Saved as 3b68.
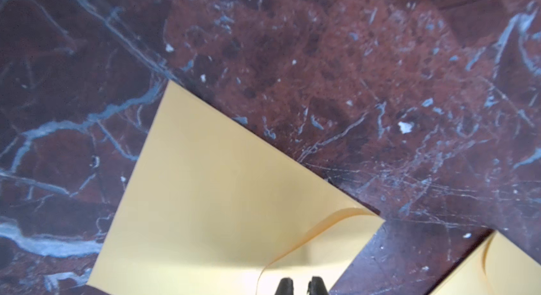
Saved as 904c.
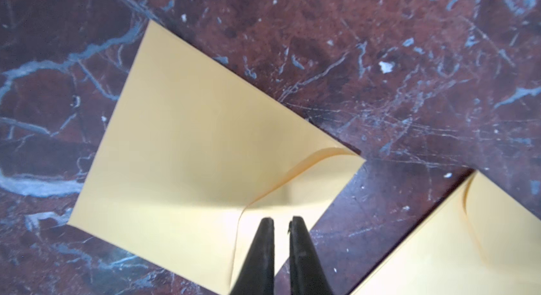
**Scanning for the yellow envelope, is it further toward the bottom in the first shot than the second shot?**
Yes

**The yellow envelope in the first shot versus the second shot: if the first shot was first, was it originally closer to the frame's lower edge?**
Yes

